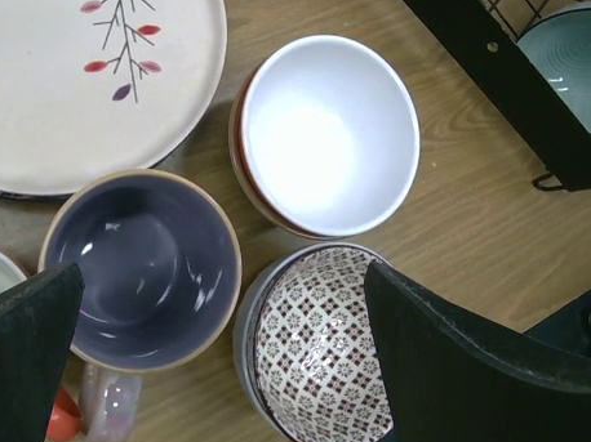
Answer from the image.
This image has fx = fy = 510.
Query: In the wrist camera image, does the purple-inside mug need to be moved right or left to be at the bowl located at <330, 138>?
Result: Right
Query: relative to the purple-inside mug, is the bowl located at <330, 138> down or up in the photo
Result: Up
